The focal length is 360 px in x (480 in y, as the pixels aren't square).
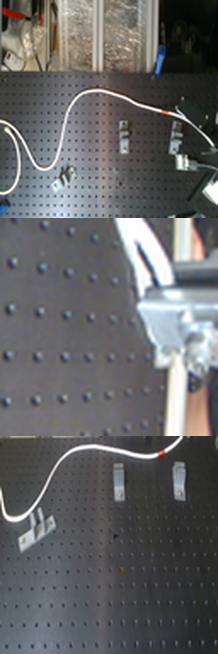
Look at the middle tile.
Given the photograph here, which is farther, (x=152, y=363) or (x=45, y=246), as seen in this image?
(x=152, y=363)

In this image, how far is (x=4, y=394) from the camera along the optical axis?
9.51 inches

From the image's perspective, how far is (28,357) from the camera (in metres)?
0.254

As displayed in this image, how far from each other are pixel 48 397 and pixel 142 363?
0.349 ft

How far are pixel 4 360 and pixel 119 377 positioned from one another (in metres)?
0.113

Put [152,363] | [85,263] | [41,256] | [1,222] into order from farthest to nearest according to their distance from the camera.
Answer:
[152,363], [85,263], [41,256], [1,222]

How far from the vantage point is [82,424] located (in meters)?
0.291

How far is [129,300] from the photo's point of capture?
1.062 feet

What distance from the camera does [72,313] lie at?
0.918ft

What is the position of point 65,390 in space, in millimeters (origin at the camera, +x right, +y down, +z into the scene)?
(-34, 38, 278)

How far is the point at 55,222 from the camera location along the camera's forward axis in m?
0.267

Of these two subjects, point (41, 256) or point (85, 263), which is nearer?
point (41, 256)

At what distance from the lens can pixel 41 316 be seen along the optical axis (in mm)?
261

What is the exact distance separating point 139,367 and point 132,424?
1.61 inches

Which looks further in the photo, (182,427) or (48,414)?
(182,427)

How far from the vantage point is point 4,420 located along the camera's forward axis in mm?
242

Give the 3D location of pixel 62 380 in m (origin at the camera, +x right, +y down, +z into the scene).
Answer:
(-0.036, 0.032, 0.276)

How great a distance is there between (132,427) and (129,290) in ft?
0.319

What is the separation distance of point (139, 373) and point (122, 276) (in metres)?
0.072

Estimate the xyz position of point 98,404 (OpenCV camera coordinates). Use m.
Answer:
(-0.008, 0.050, 0.303)

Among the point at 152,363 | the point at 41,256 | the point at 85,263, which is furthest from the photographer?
the point at 152,363

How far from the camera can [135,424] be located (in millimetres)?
337

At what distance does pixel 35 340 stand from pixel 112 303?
0.081 meters
